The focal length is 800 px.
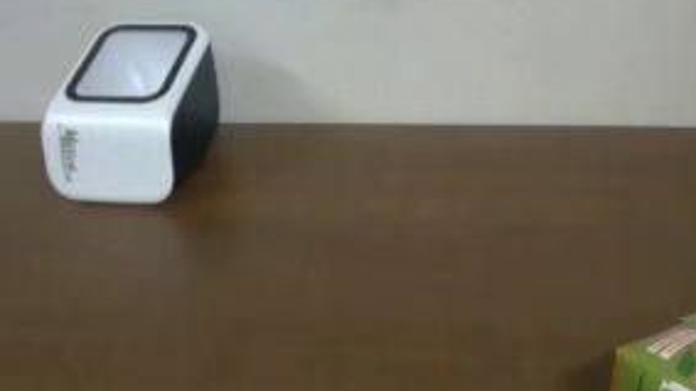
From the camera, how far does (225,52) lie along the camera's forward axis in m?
0.641

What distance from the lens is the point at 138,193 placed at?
1.779 ft

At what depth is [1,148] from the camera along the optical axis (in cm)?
65.0

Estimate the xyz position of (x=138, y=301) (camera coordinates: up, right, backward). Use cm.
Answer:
(-5.7, -11.2, -44.4)

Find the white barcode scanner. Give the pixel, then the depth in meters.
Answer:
(129, 116), 0.525 meters

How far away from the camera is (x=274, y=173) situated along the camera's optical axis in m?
0.574

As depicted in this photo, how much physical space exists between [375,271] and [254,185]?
0.143 meters

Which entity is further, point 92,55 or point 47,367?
point 92,55

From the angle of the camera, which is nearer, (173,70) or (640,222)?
(640,222)

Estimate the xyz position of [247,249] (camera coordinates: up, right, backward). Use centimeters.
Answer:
(-3.2, -5.9, -48.3)

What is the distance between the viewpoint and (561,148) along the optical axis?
1.883ft

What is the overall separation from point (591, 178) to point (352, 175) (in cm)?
16.4

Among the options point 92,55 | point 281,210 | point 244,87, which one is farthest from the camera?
point 244,87

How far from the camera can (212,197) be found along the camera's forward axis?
1.790 feet

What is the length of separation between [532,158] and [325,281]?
201mm

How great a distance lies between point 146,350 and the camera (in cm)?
40.5

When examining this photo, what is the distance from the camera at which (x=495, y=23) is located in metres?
0.589

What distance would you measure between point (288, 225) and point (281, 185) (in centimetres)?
5.7
